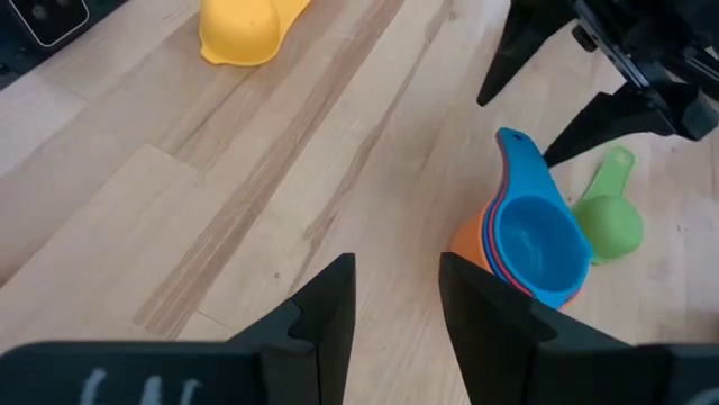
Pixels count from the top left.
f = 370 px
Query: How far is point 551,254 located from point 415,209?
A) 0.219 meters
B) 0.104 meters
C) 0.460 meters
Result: B)
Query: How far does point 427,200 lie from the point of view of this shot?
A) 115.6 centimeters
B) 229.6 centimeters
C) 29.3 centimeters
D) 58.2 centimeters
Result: C)
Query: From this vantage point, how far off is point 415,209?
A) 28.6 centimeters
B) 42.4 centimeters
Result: A)
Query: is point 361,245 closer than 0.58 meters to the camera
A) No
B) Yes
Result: B)
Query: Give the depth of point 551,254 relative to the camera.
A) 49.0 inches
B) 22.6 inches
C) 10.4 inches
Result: C)
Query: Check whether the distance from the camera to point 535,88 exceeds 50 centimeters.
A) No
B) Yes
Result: A)
